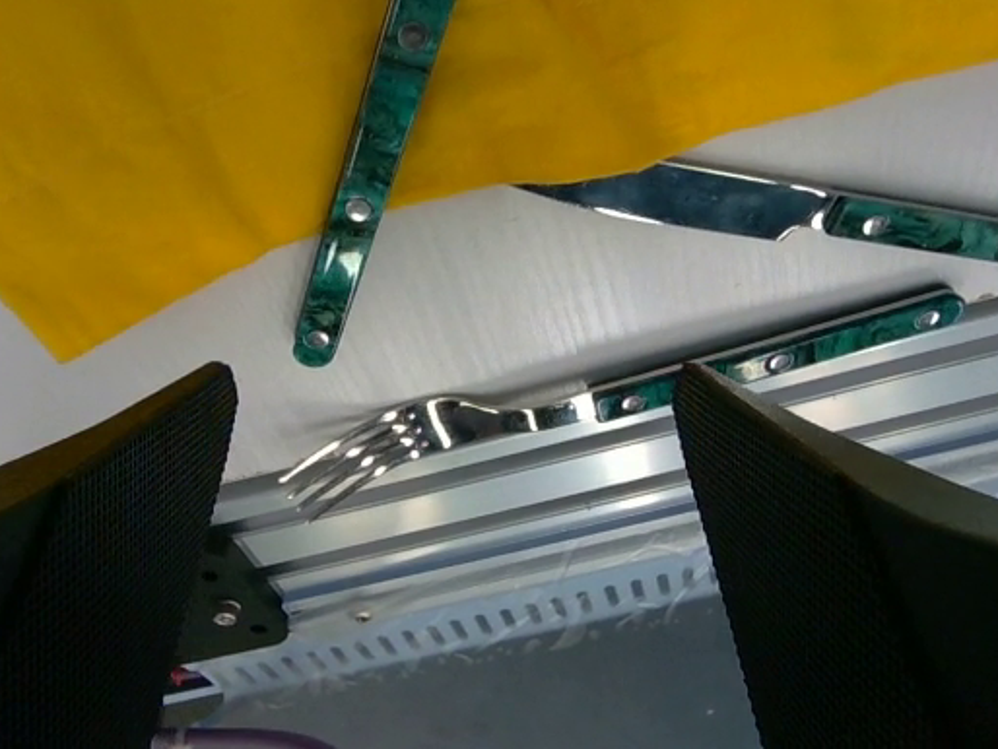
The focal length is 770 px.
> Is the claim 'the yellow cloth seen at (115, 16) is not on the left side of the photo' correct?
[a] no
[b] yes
[a] no
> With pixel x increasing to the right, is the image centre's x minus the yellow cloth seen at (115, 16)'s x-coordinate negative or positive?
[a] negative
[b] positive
[b] positive
